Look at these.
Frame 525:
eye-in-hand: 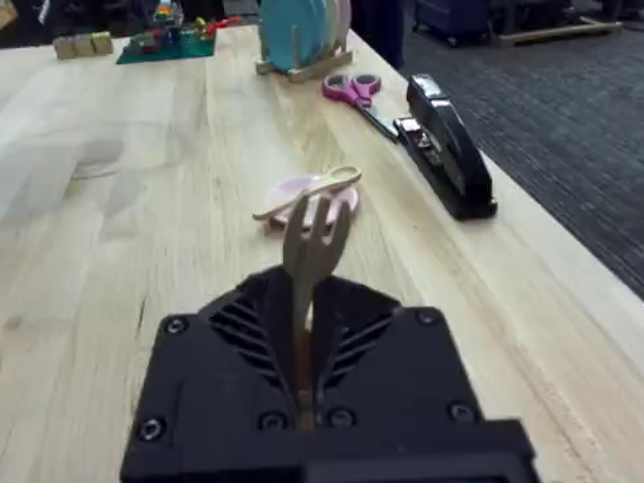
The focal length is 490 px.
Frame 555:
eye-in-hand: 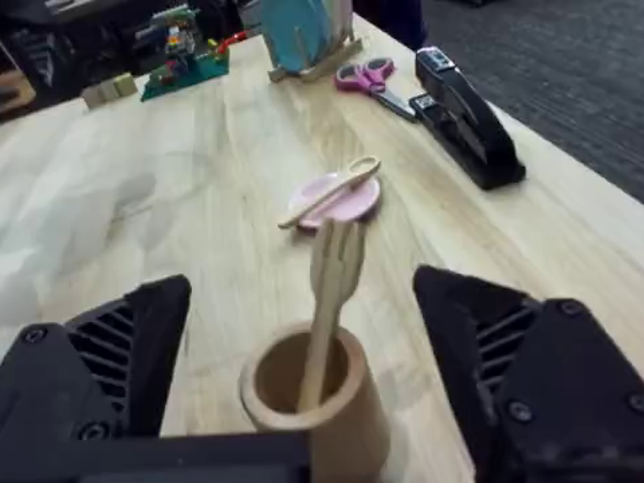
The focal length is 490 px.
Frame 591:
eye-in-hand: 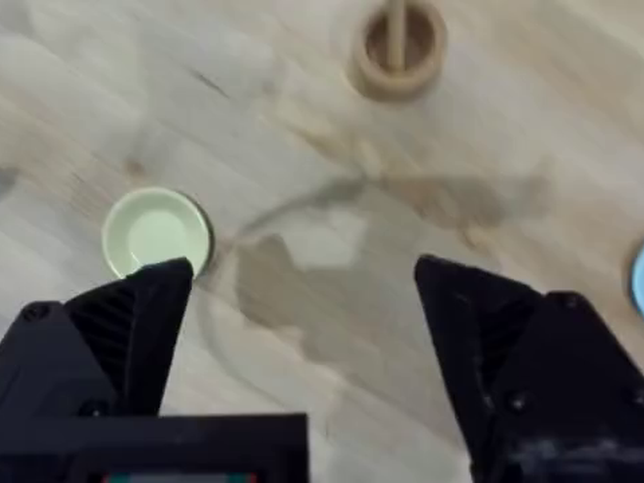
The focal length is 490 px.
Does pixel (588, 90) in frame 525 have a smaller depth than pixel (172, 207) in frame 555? no
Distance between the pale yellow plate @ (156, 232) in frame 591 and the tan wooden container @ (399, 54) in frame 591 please about 0.21 m
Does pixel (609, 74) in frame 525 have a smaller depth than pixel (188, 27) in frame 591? no
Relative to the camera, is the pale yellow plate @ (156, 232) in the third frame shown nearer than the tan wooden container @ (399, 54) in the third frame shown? no
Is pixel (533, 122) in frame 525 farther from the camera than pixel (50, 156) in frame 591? yes
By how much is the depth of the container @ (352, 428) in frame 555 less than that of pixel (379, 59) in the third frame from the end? 0.51 m
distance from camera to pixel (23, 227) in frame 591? about 0.37 m
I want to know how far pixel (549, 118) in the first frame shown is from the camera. about 2.44 m
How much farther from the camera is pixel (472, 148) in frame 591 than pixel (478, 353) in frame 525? 0.08 m
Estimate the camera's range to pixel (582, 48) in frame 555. about 2.38 m
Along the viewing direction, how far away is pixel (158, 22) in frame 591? about 0.35 m
